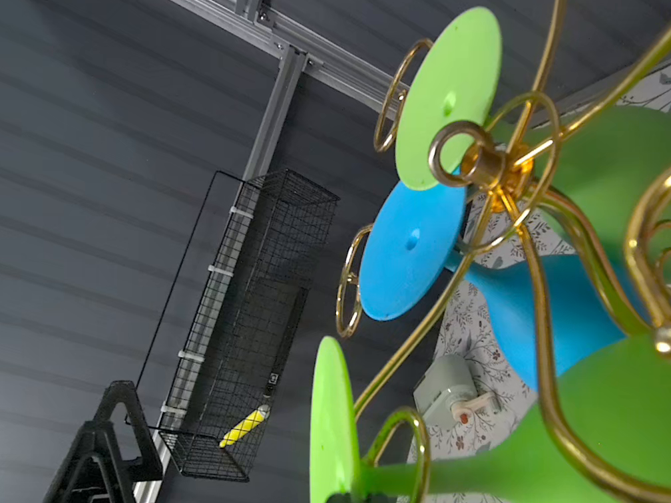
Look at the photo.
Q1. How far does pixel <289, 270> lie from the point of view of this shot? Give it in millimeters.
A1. 726 millimeters

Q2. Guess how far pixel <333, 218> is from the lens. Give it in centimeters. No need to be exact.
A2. 77 centimeters

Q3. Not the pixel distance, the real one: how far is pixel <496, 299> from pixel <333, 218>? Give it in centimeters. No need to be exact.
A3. 55 centimeters

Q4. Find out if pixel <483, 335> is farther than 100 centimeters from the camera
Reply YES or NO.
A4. NO

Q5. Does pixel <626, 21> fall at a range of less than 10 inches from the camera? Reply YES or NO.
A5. NO

